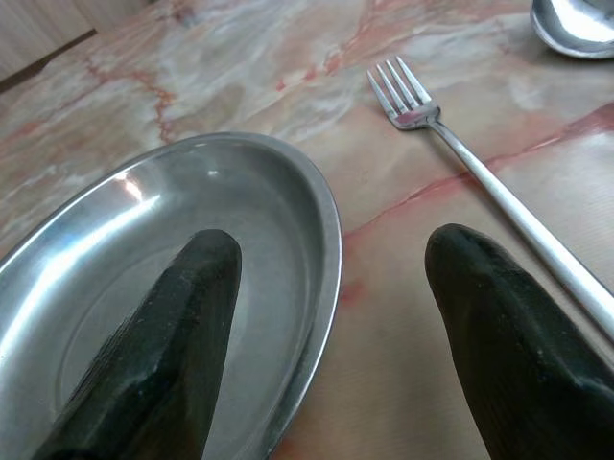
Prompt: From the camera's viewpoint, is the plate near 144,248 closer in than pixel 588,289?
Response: No

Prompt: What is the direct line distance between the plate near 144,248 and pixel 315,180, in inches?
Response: 4

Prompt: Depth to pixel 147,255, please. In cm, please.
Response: 21

